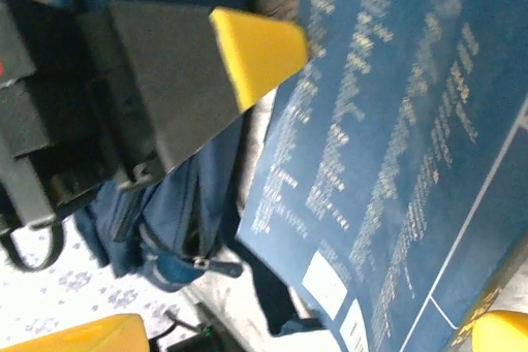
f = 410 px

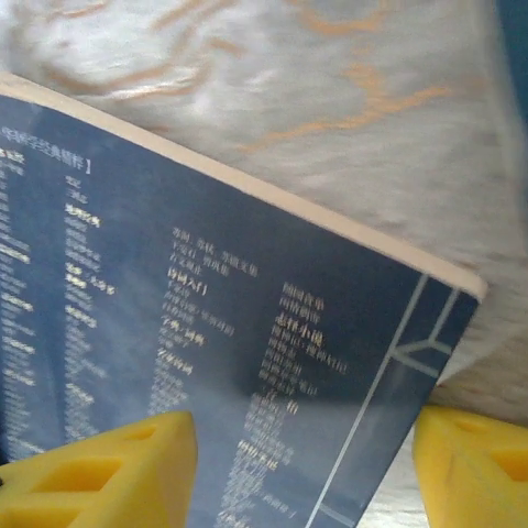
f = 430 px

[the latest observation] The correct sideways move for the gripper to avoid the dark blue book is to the right.
